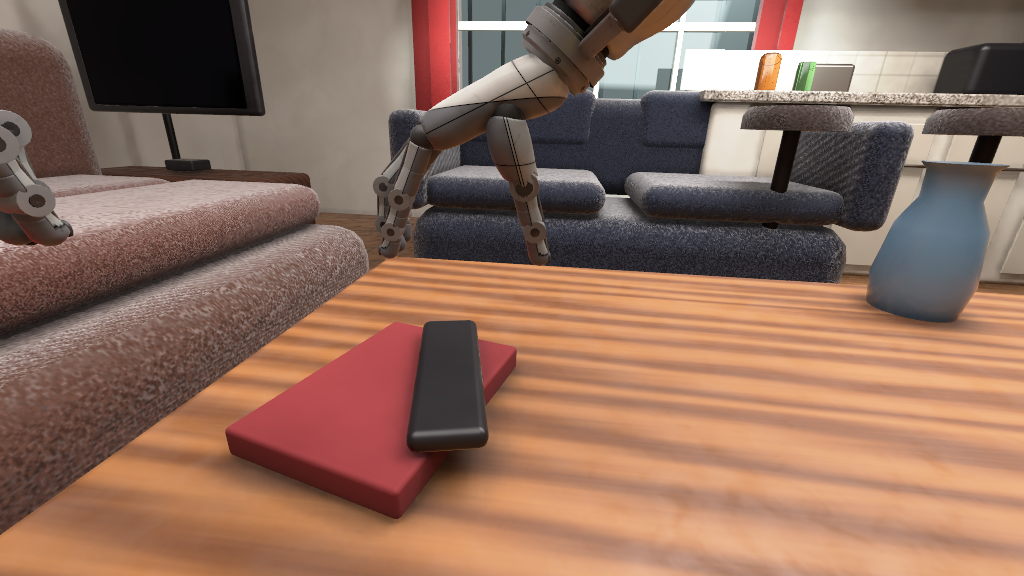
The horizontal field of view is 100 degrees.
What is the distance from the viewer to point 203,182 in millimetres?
1448

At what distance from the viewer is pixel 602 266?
1.813 metres

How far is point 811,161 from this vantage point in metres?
1.909

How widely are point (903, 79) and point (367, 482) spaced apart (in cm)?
343.7

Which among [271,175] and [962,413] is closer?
[962,413]

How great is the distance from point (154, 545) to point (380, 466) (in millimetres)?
139

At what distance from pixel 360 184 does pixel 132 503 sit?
11.316ft

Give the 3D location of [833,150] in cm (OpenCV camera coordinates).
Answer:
(131.0, -56.0, 175.8)

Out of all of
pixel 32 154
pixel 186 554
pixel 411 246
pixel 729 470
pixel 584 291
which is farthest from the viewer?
pixel 411 246

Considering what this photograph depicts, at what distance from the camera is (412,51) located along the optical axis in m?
3.083

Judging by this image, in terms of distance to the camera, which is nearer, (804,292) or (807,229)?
(804,292)

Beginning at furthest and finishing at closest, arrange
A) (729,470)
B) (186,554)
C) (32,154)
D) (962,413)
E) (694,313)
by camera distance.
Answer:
(32,154) → (694,313) → (962,413) → (729,470) → (186,554)

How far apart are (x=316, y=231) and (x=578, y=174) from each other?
1.207m

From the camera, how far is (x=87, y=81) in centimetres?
203.5

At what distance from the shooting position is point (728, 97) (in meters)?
2.062

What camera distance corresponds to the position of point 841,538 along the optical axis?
0.285 meters

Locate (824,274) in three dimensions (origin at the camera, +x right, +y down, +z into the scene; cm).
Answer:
(124.5, -5.4, 171.9)

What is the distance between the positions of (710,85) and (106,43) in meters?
3.088

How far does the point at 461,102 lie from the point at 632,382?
1.055 ft

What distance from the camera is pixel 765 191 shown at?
1708mm

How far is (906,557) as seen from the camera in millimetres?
274

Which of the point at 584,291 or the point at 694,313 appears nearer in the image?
the point at 694,313

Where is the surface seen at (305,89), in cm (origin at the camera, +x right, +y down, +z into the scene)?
(-156.1, -150.1, 326.1)
